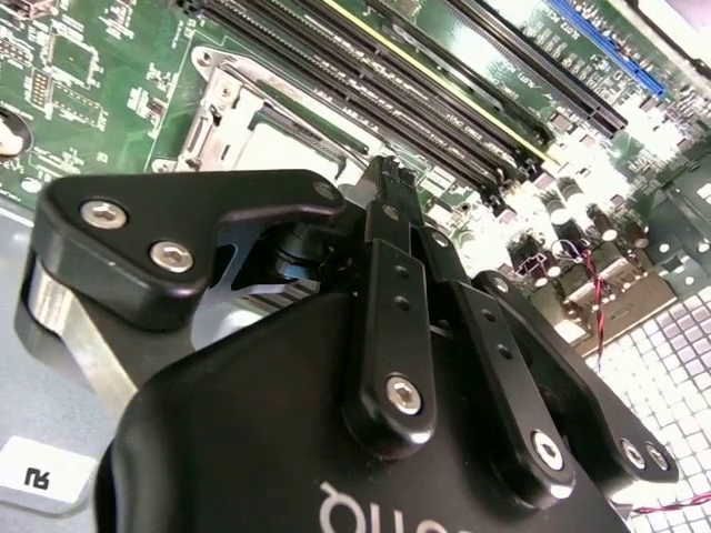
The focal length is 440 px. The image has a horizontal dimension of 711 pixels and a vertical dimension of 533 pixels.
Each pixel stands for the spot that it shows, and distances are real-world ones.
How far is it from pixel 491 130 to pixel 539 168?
0.024 m

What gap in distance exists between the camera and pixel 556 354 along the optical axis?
4.27 inches

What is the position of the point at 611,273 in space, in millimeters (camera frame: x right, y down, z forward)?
(122, 4, 206)

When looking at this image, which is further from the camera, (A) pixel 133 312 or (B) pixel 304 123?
(B) pixel 304 123

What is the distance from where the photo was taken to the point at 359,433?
6.6 centimetres

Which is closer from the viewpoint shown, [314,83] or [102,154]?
[314,83]

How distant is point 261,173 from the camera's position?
110 mm

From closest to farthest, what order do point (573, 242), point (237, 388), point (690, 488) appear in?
point (237, 388) < point (690, 488) < point (573, 242)

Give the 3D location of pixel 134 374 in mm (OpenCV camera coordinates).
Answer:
(-34, 17, 68)

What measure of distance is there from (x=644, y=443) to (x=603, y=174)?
0.437 feet

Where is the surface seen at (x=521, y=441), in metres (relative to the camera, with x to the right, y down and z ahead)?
(0.028, 0.029, 0.072)

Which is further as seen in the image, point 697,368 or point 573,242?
point 573,242

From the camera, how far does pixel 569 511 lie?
7.4 centimetres

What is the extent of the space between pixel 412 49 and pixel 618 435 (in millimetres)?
139

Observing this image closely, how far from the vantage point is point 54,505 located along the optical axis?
0.157 m

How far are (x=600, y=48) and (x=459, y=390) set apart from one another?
0.476 feet

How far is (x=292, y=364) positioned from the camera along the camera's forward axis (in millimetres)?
72

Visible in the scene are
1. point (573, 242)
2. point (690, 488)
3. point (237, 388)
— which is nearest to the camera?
point (237, 388)

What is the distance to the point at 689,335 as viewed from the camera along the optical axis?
174mm

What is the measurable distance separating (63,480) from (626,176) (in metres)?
0.259

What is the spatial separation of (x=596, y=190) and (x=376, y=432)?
179mm

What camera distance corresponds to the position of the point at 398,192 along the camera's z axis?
0.147 meters

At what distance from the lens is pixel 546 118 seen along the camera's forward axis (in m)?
0.177
